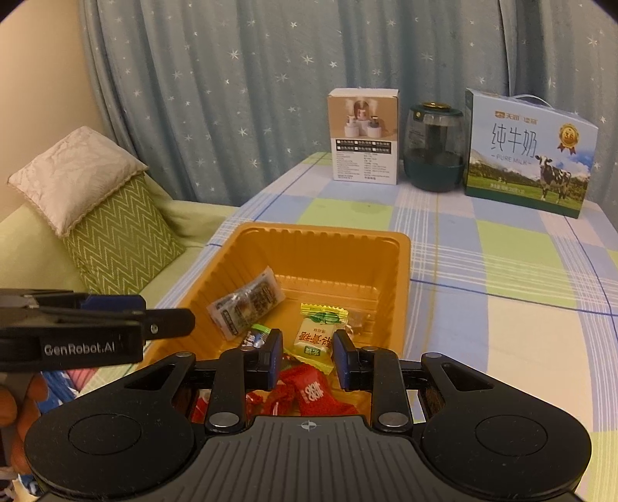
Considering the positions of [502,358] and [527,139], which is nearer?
[502,358]

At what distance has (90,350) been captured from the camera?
91mm

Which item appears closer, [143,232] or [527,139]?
[527,139]

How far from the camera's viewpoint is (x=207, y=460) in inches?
1.71

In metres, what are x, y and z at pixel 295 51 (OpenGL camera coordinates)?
(-0.034, 0.588, -0.629)

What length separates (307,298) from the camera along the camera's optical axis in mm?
348

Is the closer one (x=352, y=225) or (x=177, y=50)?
(x=352, y=225)

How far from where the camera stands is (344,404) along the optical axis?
0.737ft

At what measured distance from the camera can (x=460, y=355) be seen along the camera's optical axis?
0.851ft

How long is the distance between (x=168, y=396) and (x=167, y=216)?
3.786ft

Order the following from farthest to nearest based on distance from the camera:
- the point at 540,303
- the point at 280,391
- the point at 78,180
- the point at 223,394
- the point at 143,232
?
the point at 143,232 → the point at 78,180 → the point at 540,303 → the point at 280,391 → the point at 223,394

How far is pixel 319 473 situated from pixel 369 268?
306mm

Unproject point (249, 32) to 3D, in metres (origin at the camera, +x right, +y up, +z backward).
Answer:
(-0.170, 0.686, -0.625)

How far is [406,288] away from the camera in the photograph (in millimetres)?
256

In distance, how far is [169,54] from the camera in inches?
29.38

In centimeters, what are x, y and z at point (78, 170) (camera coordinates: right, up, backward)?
(-78.5, 33.2, -71.9)

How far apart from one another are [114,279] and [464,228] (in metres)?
1.027

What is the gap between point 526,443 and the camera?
0.130ft

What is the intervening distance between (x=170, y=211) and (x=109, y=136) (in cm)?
55.4

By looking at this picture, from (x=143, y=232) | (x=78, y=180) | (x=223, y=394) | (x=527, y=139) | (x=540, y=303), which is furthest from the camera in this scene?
(x=143, y=232)

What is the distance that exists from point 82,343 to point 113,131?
1.407m

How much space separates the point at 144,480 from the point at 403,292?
0.809 ft

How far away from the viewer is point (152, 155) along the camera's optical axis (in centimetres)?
107.8
